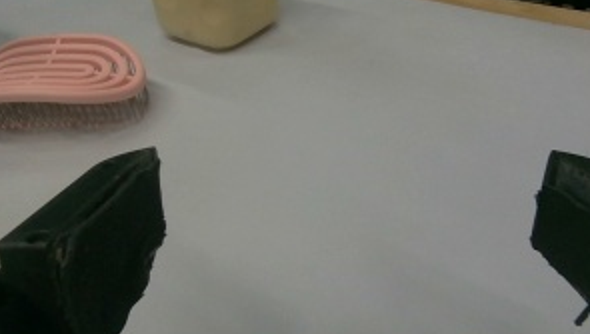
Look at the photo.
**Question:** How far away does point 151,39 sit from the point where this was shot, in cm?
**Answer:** I'd estimate 36.8 centimeters.

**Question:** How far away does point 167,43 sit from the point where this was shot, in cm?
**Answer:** I'd estimate 36.0 centimeters.

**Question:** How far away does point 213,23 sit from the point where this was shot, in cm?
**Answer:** I'd estimate 32.1 centimeters.

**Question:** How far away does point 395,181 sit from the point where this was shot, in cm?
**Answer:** I'd estimate 22.4 centimeters.

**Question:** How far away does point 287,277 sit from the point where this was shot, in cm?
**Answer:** I'd estimate 18.5 centimeters.

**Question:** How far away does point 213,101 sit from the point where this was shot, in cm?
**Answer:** I'd estimate 29.0 centimeters.

